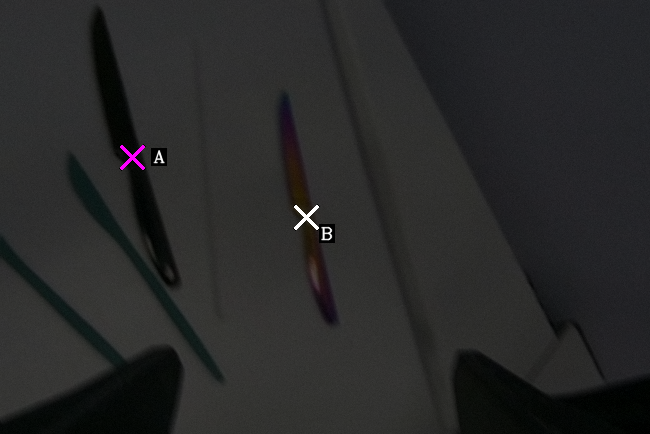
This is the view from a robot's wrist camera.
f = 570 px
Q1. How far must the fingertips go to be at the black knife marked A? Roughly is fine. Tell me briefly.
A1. roughly 31 centimeters

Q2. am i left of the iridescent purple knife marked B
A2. no

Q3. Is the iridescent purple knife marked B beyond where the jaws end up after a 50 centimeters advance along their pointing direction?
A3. no

